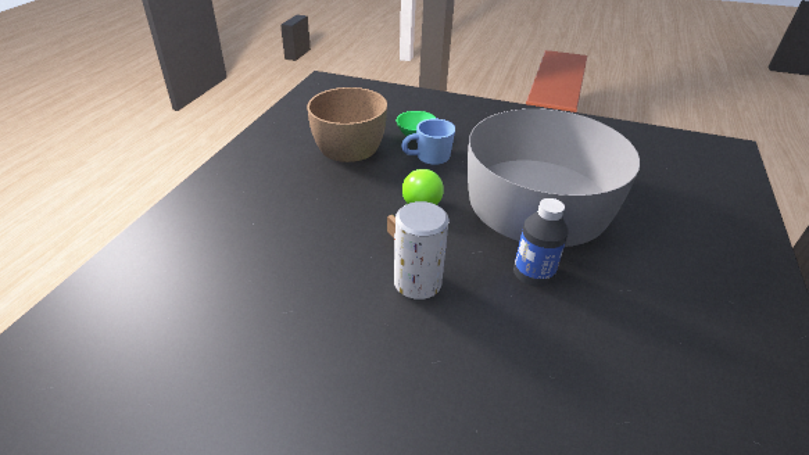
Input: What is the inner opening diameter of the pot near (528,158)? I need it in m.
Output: Approximately 0.248 m.
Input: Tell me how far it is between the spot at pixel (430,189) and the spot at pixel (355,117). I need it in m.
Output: Approximately 0.306 m.
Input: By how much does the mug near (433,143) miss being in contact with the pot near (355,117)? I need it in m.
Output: Approximately 0.044 m.
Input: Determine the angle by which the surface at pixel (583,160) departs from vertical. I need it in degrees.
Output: Approximately 9 degrees.
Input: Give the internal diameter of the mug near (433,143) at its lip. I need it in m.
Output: Approximately 0.063 m.
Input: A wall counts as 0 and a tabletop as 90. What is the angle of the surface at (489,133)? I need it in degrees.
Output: Approximately 4 degrees.
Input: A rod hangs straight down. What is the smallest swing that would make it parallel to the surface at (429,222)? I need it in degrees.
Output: Approximately 89 degrees.
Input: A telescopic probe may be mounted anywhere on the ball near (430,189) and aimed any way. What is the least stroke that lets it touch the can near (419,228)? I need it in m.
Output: Approximately 0.110 m.
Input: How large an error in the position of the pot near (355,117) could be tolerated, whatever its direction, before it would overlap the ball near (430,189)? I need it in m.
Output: Approximately 0.126 m.
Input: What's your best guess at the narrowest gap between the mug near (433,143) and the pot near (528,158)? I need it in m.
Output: Approximately 0.058 m.
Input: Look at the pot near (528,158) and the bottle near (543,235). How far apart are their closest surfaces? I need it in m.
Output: Approximately 0.018 m.
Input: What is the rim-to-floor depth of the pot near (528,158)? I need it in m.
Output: Approximately 0.098 m.
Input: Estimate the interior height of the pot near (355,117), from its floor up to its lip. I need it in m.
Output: Approximately 0.087 m.
